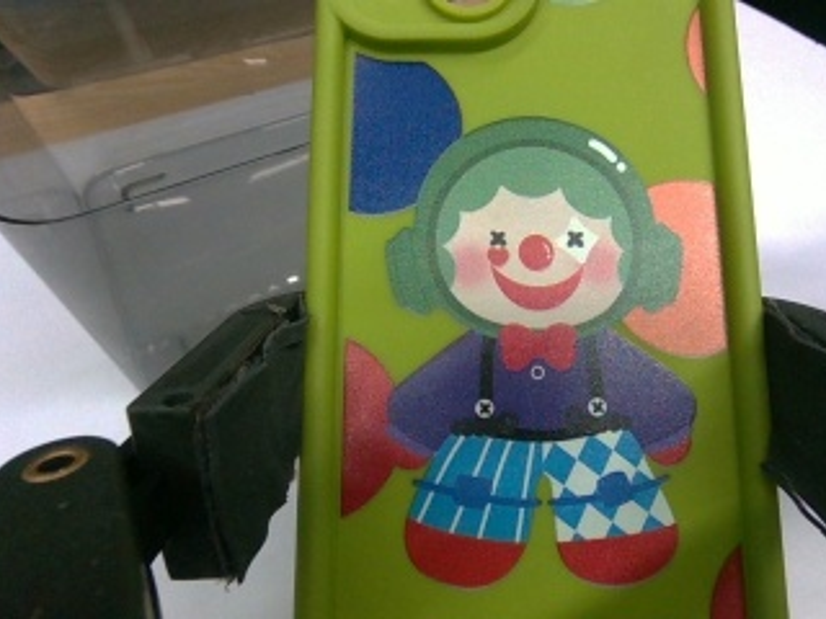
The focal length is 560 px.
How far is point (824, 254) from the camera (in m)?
0.287
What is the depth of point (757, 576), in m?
0.081
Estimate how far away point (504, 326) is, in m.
0.086
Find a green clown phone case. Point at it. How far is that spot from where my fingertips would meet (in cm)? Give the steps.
Where the fingertips would meet: at (525, 347), depth: about 11.4 cm
Green clown phone case: at (533, 481), depth: about 8.3 cm
Ahead = object depth - fingertip depth = 8.3 - 11.4 = -3.1 cm
Right of the fingertips: about -0.1 cm
Down from the fingertips: about 1.8 cm
Straight-line distance = sqrt(ahead^2 + right^2 + down^2) = sqrt((-3.1)^2 + (-0.1)^2 + 1.8^2) = 3.6 cm
